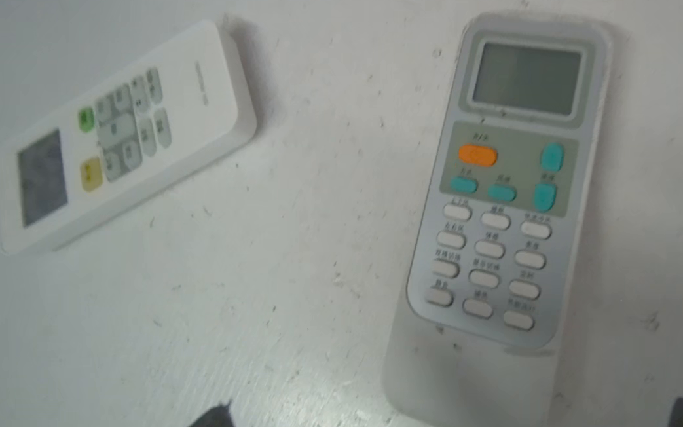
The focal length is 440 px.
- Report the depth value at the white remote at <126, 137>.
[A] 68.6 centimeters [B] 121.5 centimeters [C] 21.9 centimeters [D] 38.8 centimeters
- [C] 21.9 centimeters
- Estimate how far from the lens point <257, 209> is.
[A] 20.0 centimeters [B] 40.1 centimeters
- [A] 20.0 centimeters
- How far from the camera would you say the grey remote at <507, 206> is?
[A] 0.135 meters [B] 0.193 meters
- [A] 0.135 meters
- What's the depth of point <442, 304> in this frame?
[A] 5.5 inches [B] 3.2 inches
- [A] 5.5 inches
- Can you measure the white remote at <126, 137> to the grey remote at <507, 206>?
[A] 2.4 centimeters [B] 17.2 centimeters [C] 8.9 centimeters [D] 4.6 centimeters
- [B] 17.2 centimeters
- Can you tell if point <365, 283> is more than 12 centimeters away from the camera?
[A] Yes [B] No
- [A] Yes
